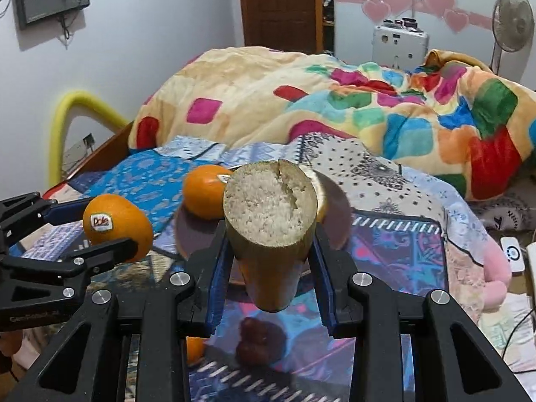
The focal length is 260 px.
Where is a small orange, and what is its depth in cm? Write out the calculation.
Location: (205, 182)
Endpoints: (199, 217), (210, 165)
Size in pixels = √((210 − 199)² + (217 − 165)²) = 53 px
Actual size ≈ 5.9 cm
Depth = focal length × actual size / size in pixels = 260 × 5.9 / 53 = 28.9 cm
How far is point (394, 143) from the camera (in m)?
0.52
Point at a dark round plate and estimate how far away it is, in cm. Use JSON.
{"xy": [193, 232], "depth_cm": 27.7}
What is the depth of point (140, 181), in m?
0.39
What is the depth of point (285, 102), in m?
0.65
